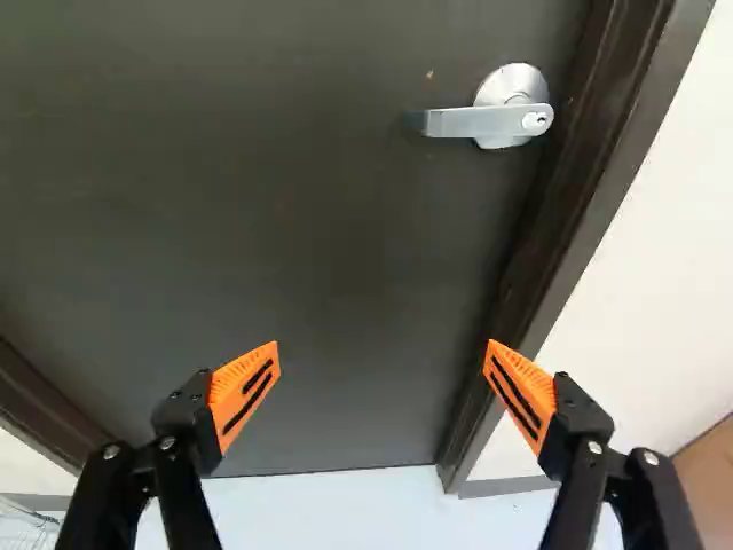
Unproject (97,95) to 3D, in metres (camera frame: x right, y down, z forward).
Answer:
(-0.295, -0.203, 0.279)

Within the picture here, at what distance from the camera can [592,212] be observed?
0.966ft

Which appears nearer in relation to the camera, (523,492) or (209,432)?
(209,432)

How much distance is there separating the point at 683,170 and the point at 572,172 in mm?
126

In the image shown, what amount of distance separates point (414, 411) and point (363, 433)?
0.529 feet

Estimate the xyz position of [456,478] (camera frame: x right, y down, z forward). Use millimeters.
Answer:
(224, 533, 753)

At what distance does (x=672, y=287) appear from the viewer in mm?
401

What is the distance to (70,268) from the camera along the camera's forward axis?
1.326ft

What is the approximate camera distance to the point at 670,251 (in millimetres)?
359

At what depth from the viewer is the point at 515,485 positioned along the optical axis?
0.796 m

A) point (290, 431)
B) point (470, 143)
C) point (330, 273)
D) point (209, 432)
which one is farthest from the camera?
point (290, 431)

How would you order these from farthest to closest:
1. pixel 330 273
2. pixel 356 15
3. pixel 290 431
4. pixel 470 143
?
pixel 290 431 > pixel 330 273 > pixel 470 143 > pixel 356 15

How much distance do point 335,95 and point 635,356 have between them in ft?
2.174

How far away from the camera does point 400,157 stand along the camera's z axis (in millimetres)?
332

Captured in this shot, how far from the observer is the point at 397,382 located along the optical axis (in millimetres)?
609

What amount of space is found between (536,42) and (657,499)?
37.7 cm

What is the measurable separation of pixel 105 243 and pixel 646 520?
0.575 meters

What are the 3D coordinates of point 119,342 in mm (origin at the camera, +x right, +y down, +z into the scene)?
(-479, 104, 504)

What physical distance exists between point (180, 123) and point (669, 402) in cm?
103.3

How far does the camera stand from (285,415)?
66.4 centimetres

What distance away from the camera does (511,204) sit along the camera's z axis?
1.231ft

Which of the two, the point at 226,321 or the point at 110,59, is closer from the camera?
the point at 110,59

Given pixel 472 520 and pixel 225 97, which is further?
pixel 472 520
